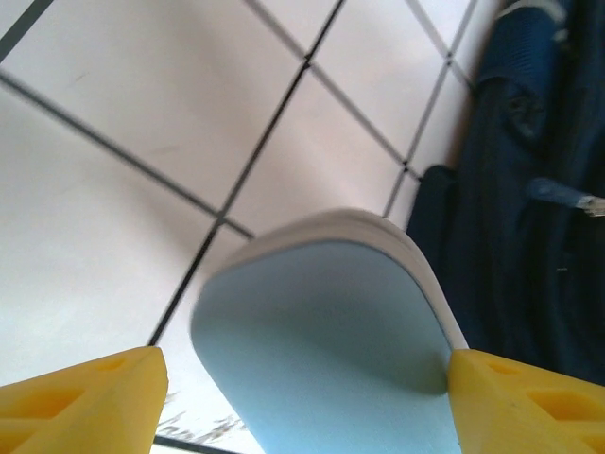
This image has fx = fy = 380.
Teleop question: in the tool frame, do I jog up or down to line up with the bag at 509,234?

Move the gripper down.

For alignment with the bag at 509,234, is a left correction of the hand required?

no

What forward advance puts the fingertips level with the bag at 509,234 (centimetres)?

Looks like 13.9 cm.

